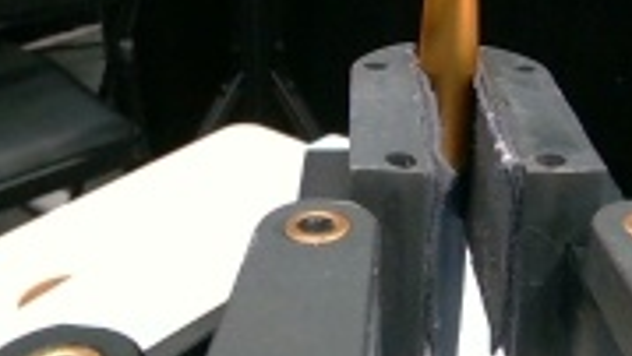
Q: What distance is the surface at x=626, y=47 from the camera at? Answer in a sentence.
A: From the lens, the surface at x=626, y=47 is about 109.1 cm away.
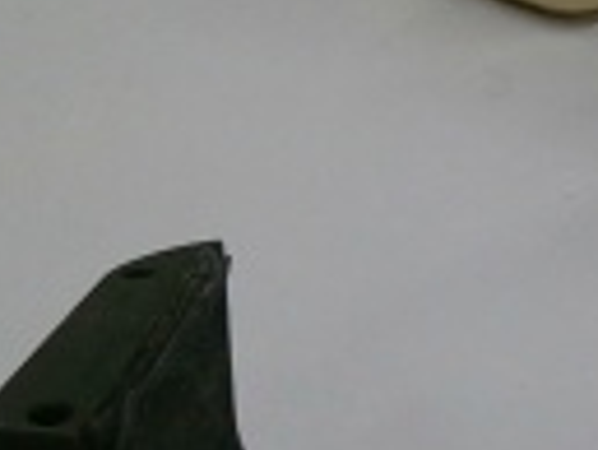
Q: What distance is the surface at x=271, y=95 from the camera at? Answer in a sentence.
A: From the lens, the surface at x=271, y=95 is about 30.9 cm away.
